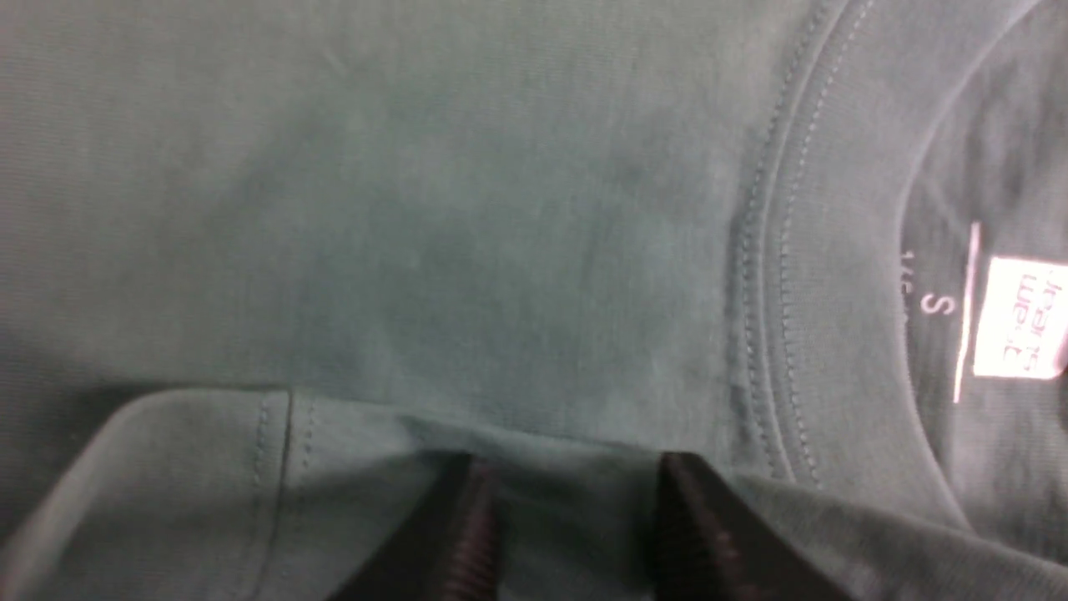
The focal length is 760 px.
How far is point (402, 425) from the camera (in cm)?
11.9
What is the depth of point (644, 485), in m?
0.120
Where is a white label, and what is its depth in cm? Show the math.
Position in the image: (1018, 317)
Edges: (1019, 378), (1027, 259)
Size in the image = √((1027 - 1019)² + (378 - 259)²) = 119 px
Real size ≈ 2.0 cm
Distance = focal length · real size / size in the image = 760 · 2.0 / 119 = 12.8 cm
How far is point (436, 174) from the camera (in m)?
0.125
